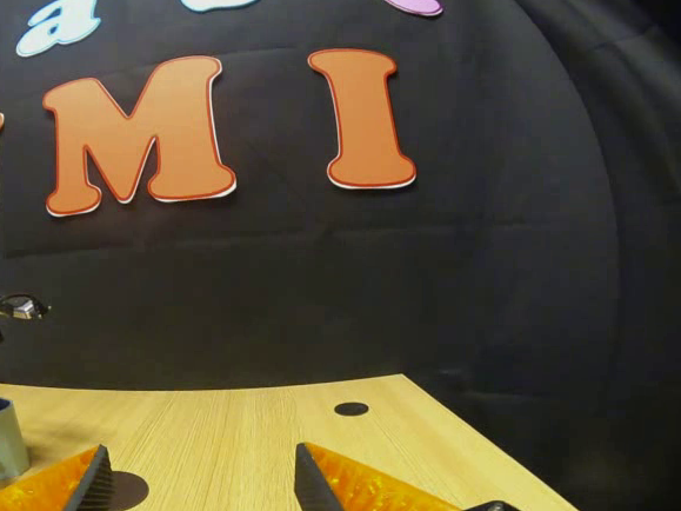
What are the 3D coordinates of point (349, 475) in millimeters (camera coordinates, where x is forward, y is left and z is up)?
(115, -11, -87)

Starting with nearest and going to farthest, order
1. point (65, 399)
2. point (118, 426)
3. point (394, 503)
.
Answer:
point (394, 503) < point (118, 426) < point (65, 399)

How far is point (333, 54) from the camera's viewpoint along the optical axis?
1.963ft

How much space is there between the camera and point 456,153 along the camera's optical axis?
629 mm

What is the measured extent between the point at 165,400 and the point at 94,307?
0.773ft

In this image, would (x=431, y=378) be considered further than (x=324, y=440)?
Yes

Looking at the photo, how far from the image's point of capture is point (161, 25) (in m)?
0.555

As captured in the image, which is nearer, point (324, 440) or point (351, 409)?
point (324, 440)

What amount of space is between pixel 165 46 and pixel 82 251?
478 mm

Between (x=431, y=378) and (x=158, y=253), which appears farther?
(x=431, y=378)

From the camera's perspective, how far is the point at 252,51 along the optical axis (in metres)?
0.581

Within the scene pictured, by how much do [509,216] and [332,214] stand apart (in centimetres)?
33.6

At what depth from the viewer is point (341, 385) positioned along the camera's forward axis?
0.617 meters

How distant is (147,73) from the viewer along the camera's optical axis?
1.813 feet

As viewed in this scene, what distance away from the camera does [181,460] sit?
340mm

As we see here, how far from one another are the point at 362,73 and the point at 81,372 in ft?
2.702

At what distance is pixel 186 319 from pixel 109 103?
1.565 feet

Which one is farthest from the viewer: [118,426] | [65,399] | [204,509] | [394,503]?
[65,399]

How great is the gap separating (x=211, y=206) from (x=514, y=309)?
58.8 cm

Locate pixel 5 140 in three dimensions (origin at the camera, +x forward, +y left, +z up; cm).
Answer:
(51.2, 64.7, 30.5)

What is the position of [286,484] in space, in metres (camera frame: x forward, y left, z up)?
(0.312, 0.033, -0.256)

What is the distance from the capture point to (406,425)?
45.2cm

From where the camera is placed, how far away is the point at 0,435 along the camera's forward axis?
0.746ft
